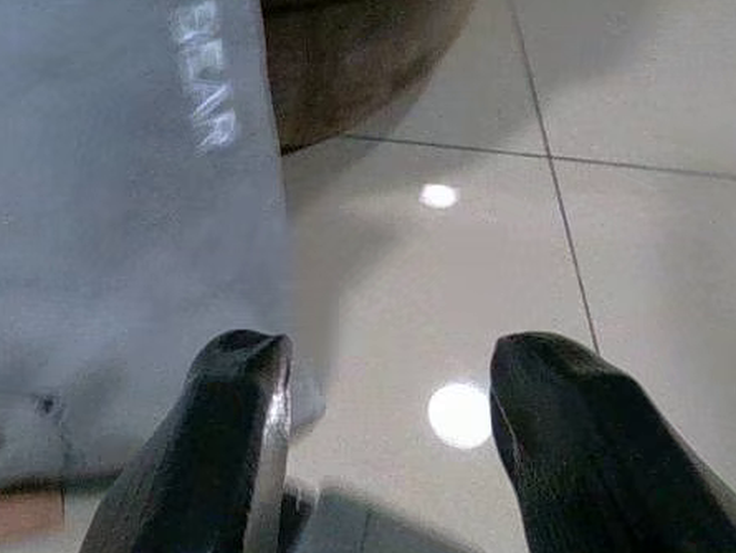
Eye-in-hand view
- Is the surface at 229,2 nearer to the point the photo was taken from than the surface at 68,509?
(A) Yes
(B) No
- (A) Yes
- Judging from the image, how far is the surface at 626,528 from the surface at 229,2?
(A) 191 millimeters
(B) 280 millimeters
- (B) 280 millimeters
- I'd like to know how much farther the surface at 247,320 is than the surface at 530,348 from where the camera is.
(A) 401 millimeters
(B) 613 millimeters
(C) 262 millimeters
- (C) 262 millimeters
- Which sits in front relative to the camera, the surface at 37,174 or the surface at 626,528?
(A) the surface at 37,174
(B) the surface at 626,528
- (B) the surface at 626,528
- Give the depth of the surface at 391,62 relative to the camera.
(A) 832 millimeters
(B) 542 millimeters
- (B) 542 millimeters
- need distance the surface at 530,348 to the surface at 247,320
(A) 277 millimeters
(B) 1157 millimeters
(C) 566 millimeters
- (A) 277 millimeters
